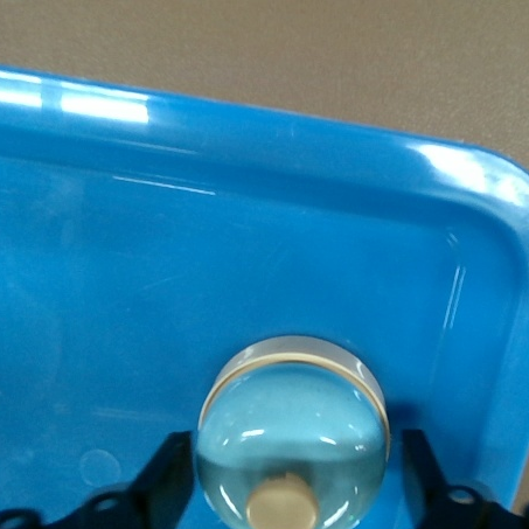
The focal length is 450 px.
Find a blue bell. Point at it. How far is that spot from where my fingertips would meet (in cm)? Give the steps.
Where the fingertips would meet: at (296, 446), depth ≈ 16.4 cm
Blue bell: at (292, 438), depth ≈ 12.3 cm
Ahead = object depth - fingertip depth = 12.3 - 16.4 = -4.1 cm
Right of the fingertips ≈ 0.2 cm
Down from the fingertips ≈ -1.7 cm
Distance = √(ahead² + right² + down²) = √((-4.1)² + 0.2² + (-1.7)²) = 4.4 cm
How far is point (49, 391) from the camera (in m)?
0.161
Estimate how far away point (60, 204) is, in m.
0.145
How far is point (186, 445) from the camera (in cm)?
14.7
